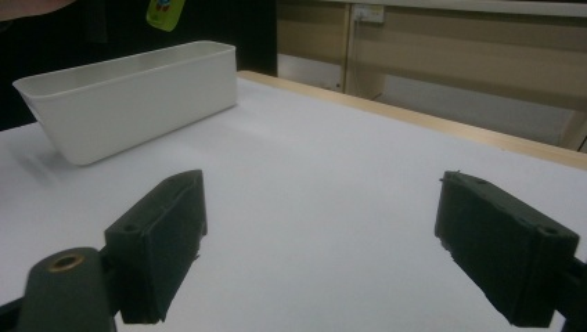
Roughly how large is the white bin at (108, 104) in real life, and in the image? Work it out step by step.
Actual size ≈ 26.0 cm
Opposite edges: (41, 123), (236, 83)
Size in the image = √((236 - 41)² + (123 - 83)²) = 199 px
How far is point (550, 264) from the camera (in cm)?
6.2
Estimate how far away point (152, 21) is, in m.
0.403
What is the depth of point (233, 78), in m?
0.484
